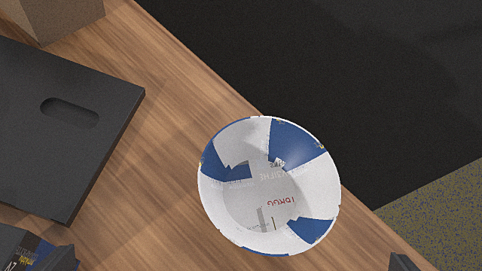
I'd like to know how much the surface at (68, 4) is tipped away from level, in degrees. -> 90 deg
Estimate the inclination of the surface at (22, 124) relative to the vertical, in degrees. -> 90 deg
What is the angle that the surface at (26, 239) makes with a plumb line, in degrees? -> 1 deg
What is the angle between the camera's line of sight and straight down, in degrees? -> 30 deg
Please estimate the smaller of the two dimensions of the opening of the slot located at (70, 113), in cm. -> 1.5 cm
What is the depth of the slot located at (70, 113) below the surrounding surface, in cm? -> 0.4 cm
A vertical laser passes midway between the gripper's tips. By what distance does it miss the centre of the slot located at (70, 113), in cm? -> 14.8 cm
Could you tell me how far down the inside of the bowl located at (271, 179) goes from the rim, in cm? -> 3.0 cm
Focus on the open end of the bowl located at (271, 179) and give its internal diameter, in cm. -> 9.0 cm
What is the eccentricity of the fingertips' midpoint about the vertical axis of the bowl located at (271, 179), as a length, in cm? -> 6.8 cm
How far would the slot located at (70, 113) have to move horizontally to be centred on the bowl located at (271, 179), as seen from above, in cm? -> 14.6 cm
